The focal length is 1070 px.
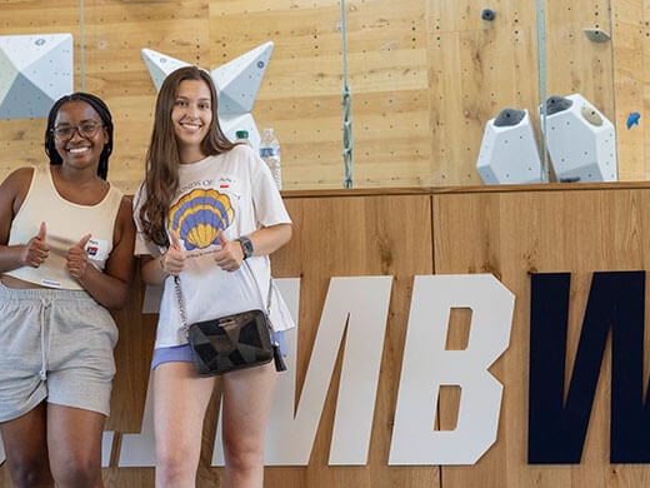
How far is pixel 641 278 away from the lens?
9.84ft

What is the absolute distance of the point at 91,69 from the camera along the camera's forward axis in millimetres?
6420

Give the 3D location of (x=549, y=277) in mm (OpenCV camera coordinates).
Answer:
(614, 91, 3006)

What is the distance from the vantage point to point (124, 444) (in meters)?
2.99

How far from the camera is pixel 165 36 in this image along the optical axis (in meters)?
6.49

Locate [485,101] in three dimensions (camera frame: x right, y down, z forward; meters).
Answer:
(0.81, -0.72, 5.55)

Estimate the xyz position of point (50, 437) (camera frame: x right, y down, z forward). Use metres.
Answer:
(-0.67, 0.47, 2.59)

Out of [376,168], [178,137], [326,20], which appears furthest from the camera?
[326,20]

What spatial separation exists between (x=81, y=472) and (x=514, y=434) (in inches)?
46.3

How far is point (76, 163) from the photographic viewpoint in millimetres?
2686

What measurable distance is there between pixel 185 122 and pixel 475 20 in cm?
334

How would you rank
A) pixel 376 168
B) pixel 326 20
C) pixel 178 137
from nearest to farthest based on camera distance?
pixel 178 137
pixel 376 168
pixel 326 20

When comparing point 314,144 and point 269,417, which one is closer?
point 269,417

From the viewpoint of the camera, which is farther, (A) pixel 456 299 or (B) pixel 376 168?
(B) pixel 376 168

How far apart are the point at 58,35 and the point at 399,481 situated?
14.5 feet

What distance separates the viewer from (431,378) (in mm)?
2976

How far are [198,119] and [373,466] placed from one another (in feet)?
3.49

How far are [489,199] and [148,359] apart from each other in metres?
1.06

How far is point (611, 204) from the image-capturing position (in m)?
3.03

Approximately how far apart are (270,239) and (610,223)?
38.6 inches

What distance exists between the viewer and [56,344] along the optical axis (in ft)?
8.48

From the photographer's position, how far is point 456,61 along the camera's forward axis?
18.9ft

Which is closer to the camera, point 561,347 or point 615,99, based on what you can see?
point 561,347
